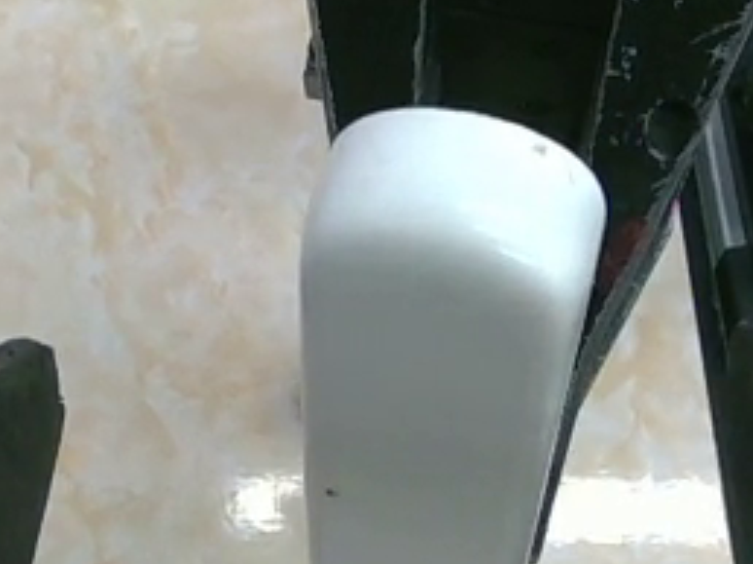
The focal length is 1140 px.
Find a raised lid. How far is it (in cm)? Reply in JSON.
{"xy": [436, 393], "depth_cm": 11.4}
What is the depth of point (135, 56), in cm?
55.7
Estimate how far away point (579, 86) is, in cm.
19.2
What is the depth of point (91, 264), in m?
0.497
